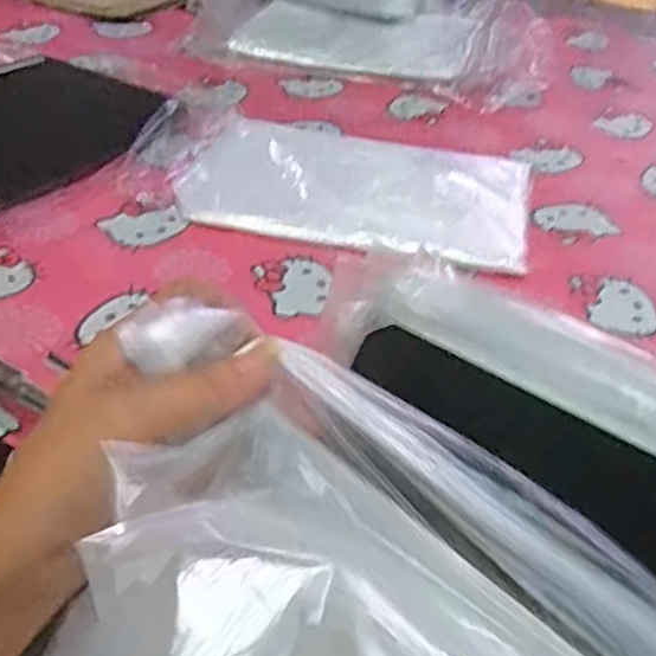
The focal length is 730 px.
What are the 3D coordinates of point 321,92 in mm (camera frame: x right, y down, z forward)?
(-8, -303, 953)

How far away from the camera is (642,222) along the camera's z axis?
74.6cm

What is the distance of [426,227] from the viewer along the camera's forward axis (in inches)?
26.67

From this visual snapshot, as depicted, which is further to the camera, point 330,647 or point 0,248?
point 0,248

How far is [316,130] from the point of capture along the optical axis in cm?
85.0

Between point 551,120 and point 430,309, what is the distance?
66.1cm

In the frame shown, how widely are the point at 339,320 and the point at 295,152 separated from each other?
0.47 meters

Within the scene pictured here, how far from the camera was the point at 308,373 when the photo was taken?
25.9 centimetres

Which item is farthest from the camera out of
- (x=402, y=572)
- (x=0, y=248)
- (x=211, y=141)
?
(x=211, y=141)

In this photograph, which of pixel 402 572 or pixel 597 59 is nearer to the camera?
pixel 402 572

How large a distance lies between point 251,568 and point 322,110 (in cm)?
80.4

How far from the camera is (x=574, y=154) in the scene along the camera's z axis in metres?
0.84

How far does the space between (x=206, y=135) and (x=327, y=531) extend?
0.65 m

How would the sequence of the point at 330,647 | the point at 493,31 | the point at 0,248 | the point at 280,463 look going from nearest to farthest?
the point at 330,647, the point at 280,463, the point at 0,248, the point at 493,31

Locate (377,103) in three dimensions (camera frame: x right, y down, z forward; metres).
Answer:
(0.063, -0.285, 0.937)

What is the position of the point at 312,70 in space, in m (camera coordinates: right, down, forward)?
(-0.021, -0.341, 0.980)

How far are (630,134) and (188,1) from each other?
65.1cm

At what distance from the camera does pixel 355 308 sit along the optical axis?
363mm

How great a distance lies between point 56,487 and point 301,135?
2.116ft

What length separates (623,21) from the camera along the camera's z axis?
122.2 cm

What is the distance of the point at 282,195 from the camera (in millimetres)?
722

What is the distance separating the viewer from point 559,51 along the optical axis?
101.8cm

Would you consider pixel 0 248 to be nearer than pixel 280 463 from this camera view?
No
